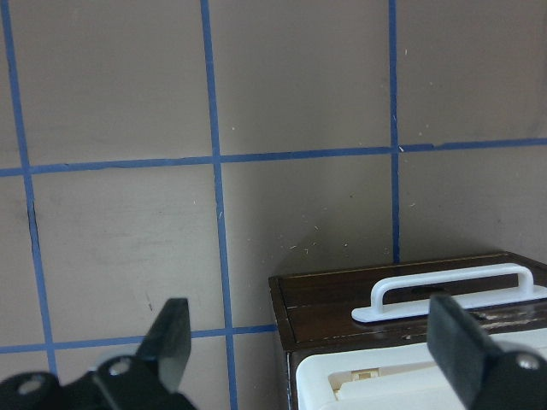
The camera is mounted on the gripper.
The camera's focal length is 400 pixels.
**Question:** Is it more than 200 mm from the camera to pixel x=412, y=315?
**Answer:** yes

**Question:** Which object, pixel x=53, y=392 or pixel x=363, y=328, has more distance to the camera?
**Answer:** pixel x=363, y=328

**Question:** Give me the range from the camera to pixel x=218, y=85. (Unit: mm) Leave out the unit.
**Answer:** 514

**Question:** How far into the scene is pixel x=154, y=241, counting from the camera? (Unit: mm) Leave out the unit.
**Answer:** 530

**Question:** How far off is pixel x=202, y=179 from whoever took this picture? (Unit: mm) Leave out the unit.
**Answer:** 526

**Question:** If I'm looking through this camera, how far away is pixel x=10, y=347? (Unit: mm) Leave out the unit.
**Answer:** 530

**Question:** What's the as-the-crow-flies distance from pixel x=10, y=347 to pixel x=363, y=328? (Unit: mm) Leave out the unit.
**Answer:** 472

